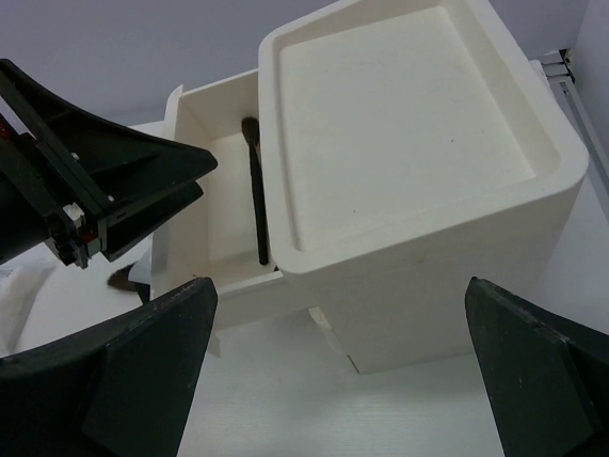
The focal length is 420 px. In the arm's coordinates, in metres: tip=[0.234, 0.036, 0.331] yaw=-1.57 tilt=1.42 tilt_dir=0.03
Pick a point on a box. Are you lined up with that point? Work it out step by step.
Box: at (416, 124)
Where the gripper would land if it went straight down: (403, 420)
Offset right in the image ≈ 0.039 m
Offset up in the image ≈ 0.170 m
Image right, in the arm's axes = (cos(yaw), sin(yaw)) = (cos(-1.57), sin(-1.57)) = (0.001, -1.000)
Image up, in the arm's axes = (-sin(yaw), cos(yaw)) = (1.000, 0.001)
Move = offset right × image right + offset up × image up = 0.039 × (0.001, -1.000) + 0.170 × (1.000, 0.001) = (0.170, -0.039) m
Goal = tip + move = (0.234, 0.036) + (0.170, -0.039) = (0.404, -0.003) m
Distance to move = √(0.170² + (-0.039)²) = 0.174 m
Lined up (within 0.02 m)? 0.174 ≥ 0.02, so no
